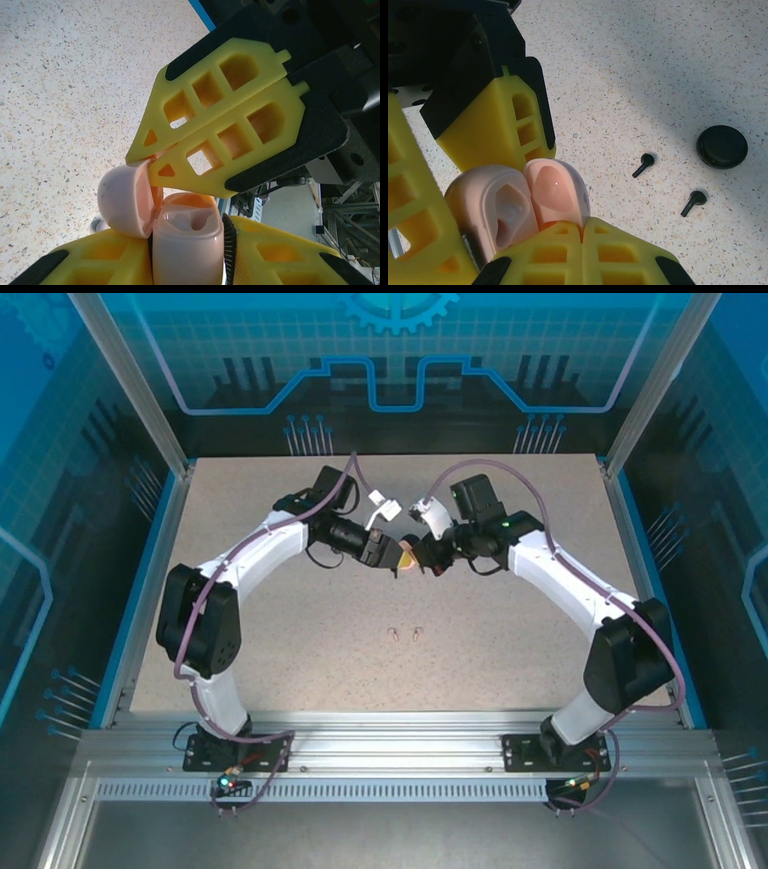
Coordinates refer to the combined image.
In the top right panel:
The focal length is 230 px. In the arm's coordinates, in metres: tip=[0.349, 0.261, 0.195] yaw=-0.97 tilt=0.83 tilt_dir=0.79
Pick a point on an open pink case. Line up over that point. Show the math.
Open pink case: at (501, 208)
Where the gripper would land: (615, 230)
Error right in the picture ≈ -0.024 m
Error up in the picture ≈ 0.007 m
Picture right, in the arm's axes = (cos(yaw), sin(yaw)) = (cos(-0.97), sin(-0.97)) = (0.565, -0.825)
Picture up, in the arm's axes = (-sin(yaw), cos(yaw)) = (0.825, 0.565)
Move = error right × picture right + error up × picture up = -0.024 × (0.565, -0.825) + 0.007 × (0.825, 0.565) = (-0.008, 0.024) m
Goal = tip + move = (0.349, 0.261) + (-0.008, 0.024) = (0.341, 0.285) m
Distance to move = √((-0.008)² + 0.024²) = 0.025 m
Lined up already (within 0.02 m)? 0.025 ≥ 0.02, so no
